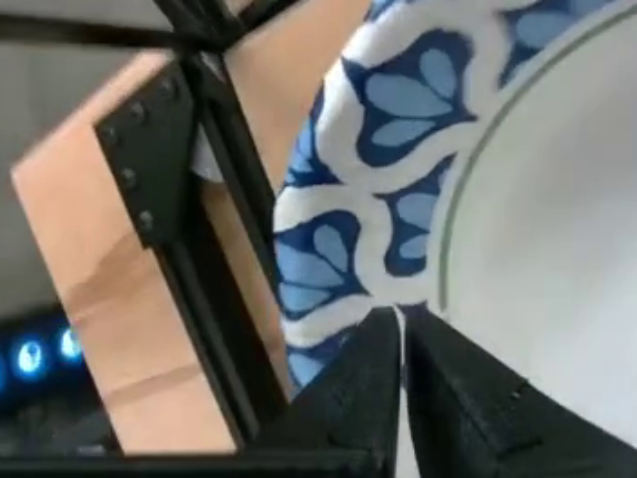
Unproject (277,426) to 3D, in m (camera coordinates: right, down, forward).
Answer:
(-0.004, 0.020, 0.065)

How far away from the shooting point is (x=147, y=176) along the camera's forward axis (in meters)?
0.243

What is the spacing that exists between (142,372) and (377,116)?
0.239 m

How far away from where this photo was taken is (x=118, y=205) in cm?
29.2

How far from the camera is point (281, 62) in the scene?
0.536ft

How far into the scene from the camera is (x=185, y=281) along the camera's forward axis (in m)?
0.250

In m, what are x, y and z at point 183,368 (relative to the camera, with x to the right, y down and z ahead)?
(-0.064, 0.061, 0.283)

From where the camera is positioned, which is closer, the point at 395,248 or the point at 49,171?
the point at 395,248

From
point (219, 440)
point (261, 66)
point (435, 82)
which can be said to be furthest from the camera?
point (219, 440)

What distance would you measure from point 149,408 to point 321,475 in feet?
0.926

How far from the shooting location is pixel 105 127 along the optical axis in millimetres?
250

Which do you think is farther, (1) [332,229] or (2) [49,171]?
(2) [49,171]

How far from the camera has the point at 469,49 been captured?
9.8 cm

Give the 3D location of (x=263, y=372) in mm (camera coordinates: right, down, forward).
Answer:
(-23, 56, 252)

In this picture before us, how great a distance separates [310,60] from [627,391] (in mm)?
112

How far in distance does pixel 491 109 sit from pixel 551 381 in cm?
6.3

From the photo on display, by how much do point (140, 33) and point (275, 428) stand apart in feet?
0.401

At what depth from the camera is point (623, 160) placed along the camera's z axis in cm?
11.4

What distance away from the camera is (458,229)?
124 mm

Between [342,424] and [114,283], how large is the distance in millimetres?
266

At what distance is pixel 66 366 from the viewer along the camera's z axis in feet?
4.736

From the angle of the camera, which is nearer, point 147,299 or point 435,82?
point 435,82

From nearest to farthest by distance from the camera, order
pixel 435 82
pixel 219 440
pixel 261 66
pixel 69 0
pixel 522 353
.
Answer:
1. pixel 435 82
2. pixel 522 353
3. pixel 261 66
4. pixel 219 440
5. pixel 69 0
